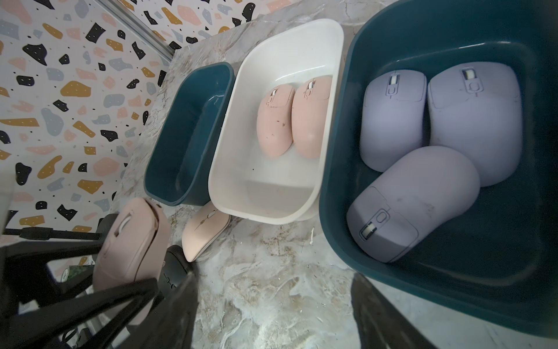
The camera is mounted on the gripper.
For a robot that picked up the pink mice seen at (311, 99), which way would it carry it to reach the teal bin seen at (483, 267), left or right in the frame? right
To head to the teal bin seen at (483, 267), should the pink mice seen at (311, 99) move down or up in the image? down
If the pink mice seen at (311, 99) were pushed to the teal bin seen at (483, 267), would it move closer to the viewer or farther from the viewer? closer
